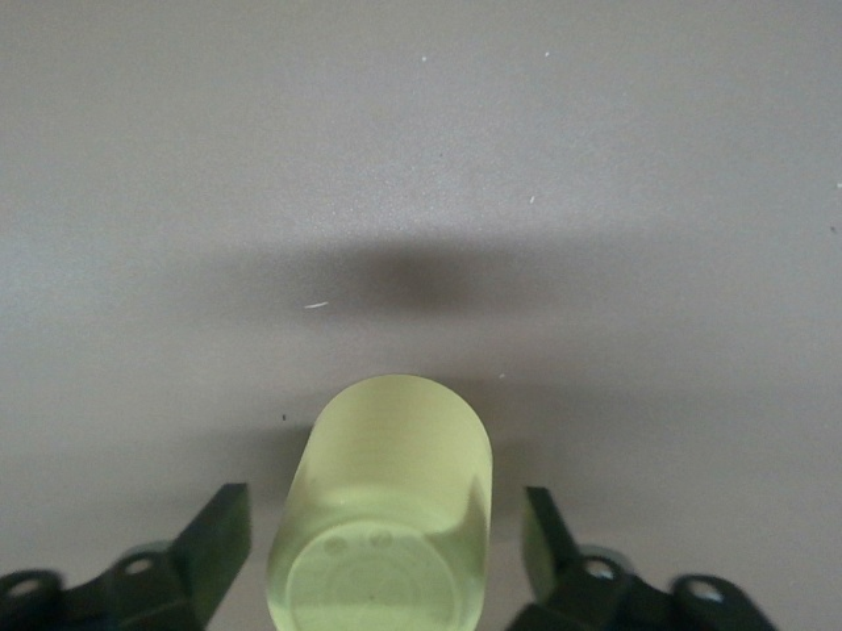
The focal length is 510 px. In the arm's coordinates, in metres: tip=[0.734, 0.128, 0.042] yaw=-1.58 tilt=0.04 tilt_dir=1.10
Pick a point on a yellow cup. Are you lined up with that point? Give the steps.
Yellow cup: at (384, 505)
Where the gripper would land: (390, 502)
Gap right in the picture ~ 0.002 m
Gap up in the picture ~ 0.018 m
Picture right, in the arm's axes = (cos(yaw), sin(yaw)) = (cos(-1.58), sin(-1.58)) = (-0.009, -1.000)
Picture up, in the arm's axes = (-sin(yaw), cos(yaw)) = (1.000, -0.009)
Move = gap right * picture right + gap up * picture up = 0.002 * (-0.009, -1.000) + 0.018 * (1.000, -0.009) = (0.018, -0.002) m
Goal = tip + move = (0.734, 0.128) + (0.018, -0.002) = (0.752, 0.126) m
Length of the move = sqrt(0.018**2 + (-0.002)**2) = 0.018 m
Lined up (within 0.02 m)? 0.018 < 0.02, so yes
